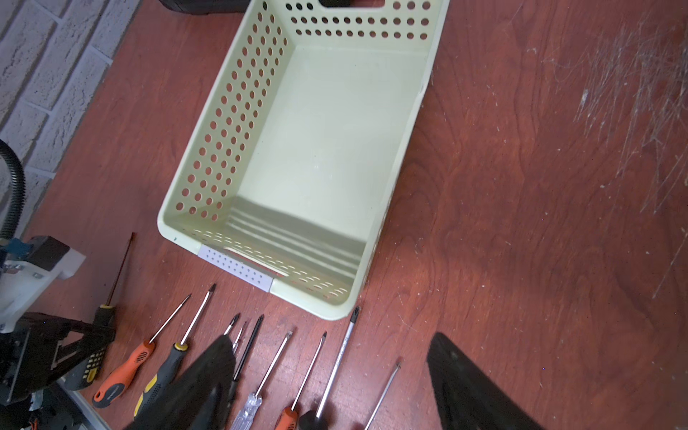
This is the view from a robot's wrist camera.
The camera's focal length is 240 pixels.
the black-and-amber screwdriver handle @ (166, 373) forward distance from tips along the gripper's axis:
4.2 in
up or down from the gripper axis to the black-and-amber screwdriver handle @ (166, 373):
Down
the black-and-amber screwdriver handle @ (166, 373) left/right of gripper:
Left
